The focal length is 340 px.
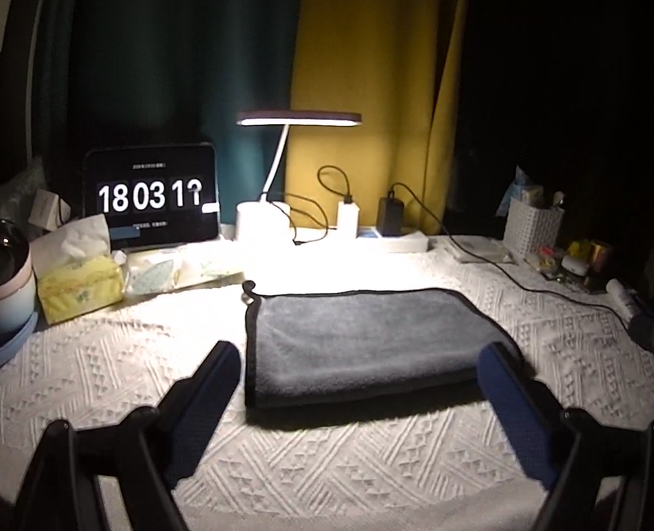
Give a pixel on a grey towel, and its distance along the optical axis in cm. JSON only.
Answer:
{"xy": [364, 341], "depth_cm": 36.7}

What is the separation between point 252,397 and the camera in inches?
10.75

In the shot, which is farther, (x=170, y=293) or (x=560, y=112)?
(x=560, y=112)

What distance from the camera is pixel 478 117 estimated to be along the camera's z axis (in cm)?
59.7

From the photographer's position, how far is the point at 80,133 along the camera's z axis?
490 mm

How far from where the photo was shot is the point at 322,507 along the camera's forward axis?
0.651 ft

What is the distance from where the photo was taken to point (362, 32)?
18.45 inches

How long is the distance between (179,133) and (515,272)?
682 millimetres

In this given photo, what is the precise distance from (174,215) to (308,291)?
27.2 cm

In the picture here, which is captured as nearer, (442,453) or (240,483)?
(240,483)

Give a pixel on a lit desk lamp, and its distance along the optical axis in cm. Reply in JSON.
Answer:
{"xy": [298, 120], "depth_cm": 37.8}

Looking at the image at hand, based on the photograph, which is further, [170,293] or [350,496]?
[170,293]

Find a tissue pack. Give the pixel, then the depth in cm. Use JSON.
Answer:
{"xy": [78, 280], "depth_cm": 33.5}

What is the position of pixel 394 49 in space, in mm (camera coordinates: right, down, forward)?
(109, -370, 486)

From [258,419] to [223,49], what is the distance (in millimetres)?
552

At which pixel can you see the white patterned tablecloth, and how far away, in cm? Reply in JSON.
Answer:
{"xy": [336, 461], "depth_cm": 23.8}

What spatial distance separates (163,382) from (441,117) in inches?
23.29

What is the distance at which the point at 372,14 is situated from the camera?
17.62 inches

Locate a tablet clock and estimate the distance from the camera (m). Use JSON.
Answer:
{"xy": [155, 198], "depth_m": 0.518}

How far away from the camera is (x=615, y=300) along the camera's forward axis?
451 mm

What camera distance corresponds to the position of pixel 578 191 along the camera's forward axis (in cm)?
67.9

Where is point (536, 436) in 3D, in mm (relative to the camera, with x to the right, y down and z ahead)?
(52, 44, 66)
